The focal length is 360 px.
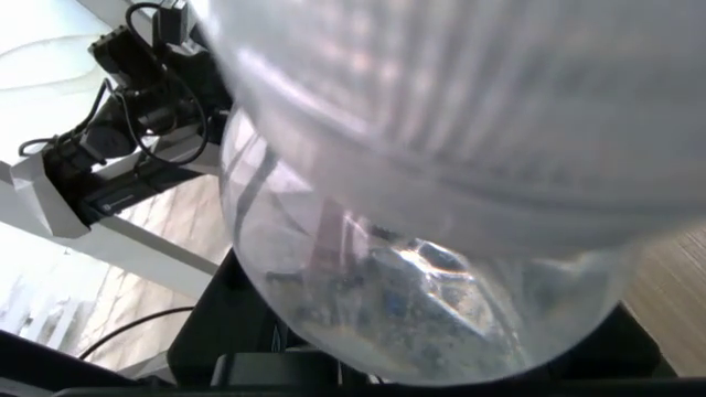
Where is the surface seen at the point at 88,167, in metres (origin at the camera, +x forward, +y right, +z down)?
(0.482, -0.355, -0.042)

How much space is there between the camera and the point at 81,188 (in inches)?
19.49

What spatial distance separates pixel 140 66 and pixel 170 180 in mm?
155

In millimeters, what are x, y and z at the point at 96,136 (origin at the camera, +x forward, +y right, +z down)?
(456, -327, -80)

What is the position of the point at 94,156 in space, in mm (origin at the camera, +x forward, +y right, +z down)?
(470, -339, -56)

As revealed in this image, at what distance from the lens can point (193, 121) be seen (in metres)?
0.47

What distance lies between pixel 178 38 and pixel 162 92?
2.79 inches

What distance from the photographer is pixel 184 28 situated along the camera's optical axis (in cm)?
41.1

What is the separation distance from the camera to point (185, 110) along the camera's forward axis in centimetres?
45.8

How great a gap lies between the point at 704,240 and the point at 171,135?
1.920 feet

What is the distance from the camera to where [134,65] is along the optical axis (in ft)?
1.38

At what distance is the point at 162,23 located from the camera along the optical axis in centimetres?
40.0

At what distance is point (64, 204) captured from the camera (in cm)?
48.8

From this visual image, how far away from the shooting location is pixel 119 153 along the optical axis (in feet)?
1.56

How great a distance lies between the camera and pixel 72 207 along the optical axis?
0.50 metres
